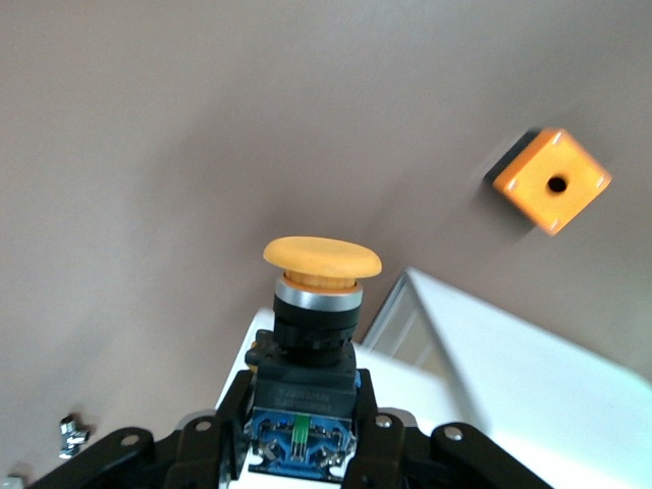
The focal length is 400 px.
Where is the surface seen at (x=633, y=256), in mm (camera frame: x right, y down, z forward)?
(373, 12, 477)

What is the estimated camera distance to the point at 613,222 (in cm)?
46.4

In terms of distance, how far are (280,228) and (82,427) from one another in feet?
1.456

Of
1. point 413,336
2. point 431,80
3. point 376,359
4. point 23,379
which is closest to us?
point 376,359

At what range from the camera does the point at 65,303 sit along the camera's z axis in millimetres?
523

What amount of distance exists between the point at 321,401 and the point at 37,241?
1.708ft

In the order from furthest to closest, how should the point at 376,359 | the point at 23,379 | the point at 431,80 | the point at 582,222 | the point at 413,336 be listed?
the point at 23,379
the point at 582,222
the point at 431,80
the point at 413,336
the point at 376,359

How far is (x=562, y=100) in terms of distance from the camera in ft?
1.385

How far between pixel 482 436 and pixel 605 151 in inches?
17.90

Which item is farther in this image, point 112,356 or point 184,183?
point 112,356

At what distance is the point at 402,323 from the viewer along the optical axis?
425 millimetres

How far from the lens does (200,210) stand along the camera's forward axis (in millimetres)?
476

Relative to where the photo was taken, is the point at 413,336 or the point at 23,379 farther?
the point at 23,379

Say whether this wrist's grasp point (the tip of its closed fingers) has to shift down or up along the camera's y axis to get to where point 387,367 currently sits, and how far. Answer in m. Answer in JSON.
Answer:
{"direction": "down", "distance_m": 0.030}

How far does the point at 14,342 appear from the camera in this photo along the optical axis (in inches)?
21.49

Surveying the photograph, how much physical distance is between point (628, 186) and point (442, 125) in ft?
0.752

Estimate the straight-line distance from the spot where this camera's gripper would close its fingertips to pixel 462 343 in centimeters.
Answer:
20.0

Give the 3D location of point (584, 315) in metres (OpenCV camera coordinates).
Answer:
(0.332, 0.090, 0.506)

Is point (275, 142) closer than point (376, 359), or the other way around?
point (376, 359)

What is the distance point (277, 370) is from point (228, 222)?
0.370m

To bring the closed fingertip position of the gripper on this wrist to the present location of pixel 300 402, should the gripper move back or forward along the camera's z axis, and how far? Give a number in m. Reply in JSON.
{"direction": "back", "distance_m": 0.033}

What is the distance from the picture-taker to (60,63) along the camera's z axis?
0.426 m

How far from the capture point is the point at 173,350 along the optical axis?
1.780 ft

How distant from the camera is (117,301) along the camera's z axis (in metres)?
0.519

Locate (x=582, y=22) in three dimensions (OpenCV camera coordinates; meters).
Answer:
(0.259, -0.227, 0.398)

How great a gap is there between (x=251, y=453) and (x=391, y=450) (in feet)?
0.209

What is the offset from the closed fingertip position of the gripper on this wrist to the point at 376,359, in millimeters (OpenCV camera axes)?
(46, 24, 129)
